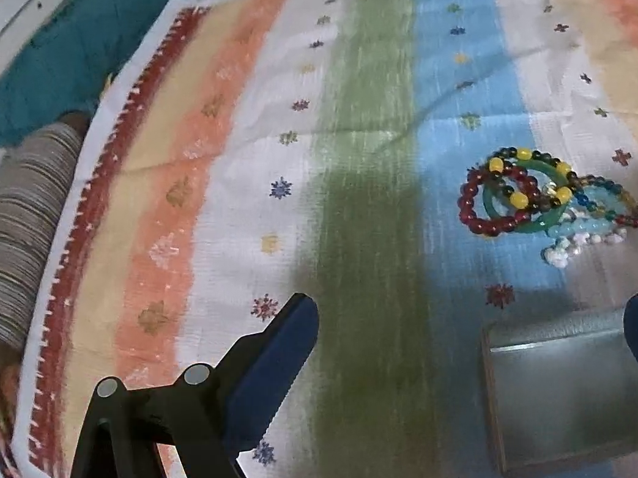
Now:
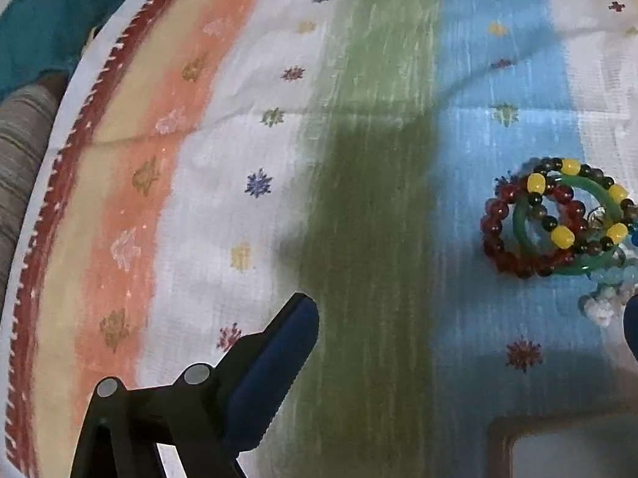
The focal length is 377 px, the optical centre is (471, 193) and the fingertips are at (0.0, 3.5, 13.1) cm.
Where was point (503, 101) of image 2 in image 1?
[467, 111]
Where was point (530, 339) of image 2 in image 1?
[504, 282]
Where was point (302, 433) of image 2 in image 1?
[325, 370]
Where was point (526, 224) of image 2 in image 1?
[493, 199]
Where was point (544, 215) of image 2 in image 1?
[503, 185]
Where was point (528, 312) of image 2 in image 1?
[500, 262]
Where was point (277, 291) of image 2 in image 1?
[300, 266]
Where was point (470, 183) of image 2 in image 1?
[447, 174]
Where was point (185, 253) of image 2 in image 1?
[220, 248]
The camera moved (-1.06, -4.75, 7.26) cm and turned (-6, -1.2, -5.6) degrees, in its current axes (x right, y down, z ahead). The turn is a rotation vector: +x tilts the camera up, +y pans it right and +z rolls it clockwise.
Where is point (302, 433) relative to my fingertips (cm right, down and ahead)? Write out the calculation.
Same point in image 1: (325, 370)
Lens distortion: too large to triangulate
Depth ~ 17.0 cm
Right of the camera ~ -9.8 cm
Down from the camera ~ 13.9 cm
Offset = (right, down, depth) - fingertips = (-9.8, 13.9, 17.0) - (0.0, 3.5, 13.1) = (-9.8, 10.4, 3.9) cm
Would closing now pinch that exact spot? no
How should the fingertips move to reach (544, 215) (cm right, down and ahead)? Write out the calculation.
Same point in image 1: (503, 185)
Lens distortion: small
Without the rotation = (503, 185) rotated by (6, 1.2, 5.6) degrees = (514, 149)
Parallax in y = 149 - 215 = -66 px
Pixels from centre = 149 - 193 = -44 px
Depth = (focal length * move down - pixels from centre * move ahead) / parallax = (377 * (-4.75) - (-44) * 7.26) / (-66) = (-1790.75 - (-319.44)) / (-66) = -1471.31 / (-66) = 22.3 cm
Right of the camera = (x - centre x) * depth / focal length = (544 - 471) * 22.3 / 377 = 4.3 cm
Down from the camera = (y - centre y) * depth / focal length = (215 - 193) * 22.3 / 377 = 1.3 cm
Offset = (right, down, depth) - fingertips = (4.3, 1.3, 22.3) - (0.0, 3.5, 13.1) = (4.3, -2.2, 9.2) cm
Would closing now pinch that exact spot? no
